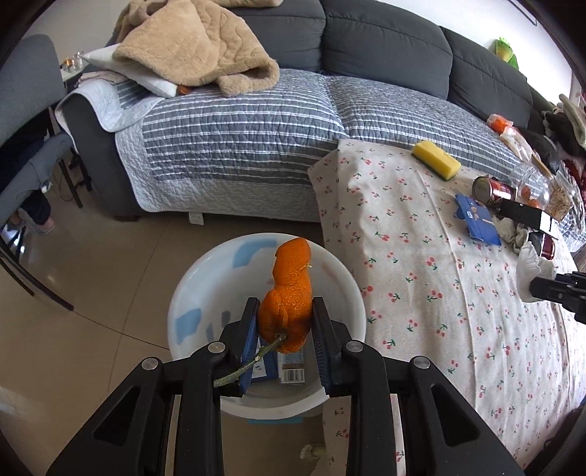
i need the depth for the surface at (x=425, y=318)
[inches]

6.9 in.

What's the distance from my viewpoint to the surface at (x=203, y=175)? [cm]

47.2 cm.

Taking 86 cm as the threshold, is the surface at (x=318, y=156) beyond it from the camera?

No.

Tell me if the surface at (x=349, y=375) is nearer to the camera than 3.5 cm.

No.

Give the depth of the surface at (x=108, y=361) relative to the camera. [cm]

38.2 cm.

